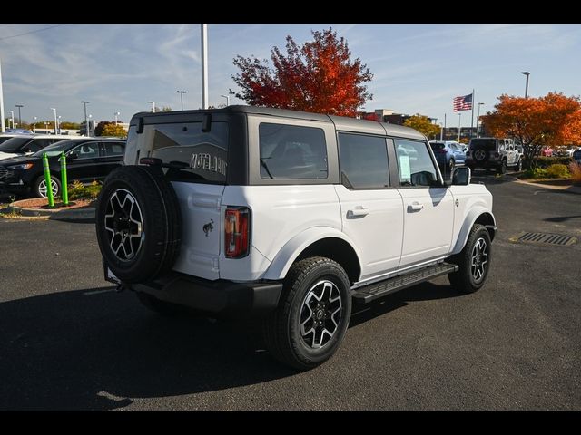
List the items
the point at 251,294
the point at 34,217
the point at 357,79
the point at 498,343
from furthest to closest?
the point at 357,79
the point at 34,217
the point at 498,343
the point at 251,294

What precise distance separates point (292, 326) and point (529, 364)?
1905 millimetres

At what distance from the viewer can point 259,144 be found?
127 inches

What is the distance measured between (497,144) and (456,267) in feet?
63.5

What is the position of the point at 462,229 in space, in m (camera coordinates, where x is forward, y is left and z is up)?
(5.20, -1.95, -0.14)

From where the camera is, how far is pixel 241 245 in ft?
9.96

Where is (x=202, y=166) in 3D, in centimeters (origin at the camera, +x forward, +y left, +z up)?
(333, 63, 37)

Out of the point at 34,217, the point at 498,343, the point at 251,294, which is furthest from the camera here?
the point at 34,217

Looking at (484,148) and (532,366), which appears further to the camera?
(484,148)

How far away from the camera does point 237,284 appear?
10.1ft

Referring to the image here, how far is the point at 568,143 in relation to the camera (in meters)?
21.7

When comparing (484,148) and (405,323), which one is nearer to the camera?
(405,323)

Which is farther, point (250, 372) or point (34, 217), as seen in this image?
point (34, 217)

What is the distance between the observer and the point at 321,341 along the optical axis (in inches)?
139

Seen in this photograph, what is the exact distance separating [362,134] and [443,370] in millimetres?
2077

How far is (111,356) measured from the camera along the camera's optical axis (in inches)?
142

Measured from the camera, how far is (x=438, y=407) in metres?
2.94

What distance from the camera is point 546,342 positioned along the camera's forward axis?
4012 mm

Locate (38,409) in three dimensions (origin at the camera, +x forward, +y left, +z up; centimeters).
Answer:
(286, 156, -119)

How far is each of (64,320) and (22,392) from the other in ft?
4.47

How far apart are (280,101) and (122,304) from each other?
963 centimetres

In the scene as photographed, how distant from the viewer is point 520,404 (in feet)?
9.83

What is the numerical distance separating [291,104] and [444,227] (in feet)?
30.3
